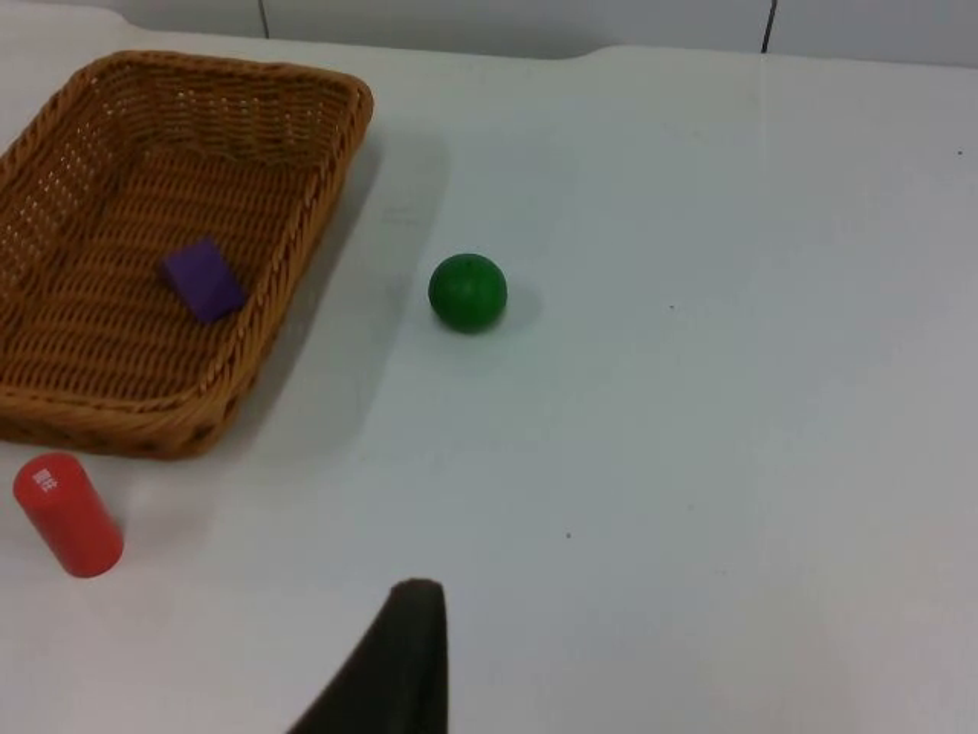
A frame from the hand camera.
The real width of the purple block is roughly 3 centimeters.
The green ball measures 4 centimeters across.
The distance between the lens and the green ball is 51 centimeters.
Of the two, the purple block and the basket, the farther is the basket.
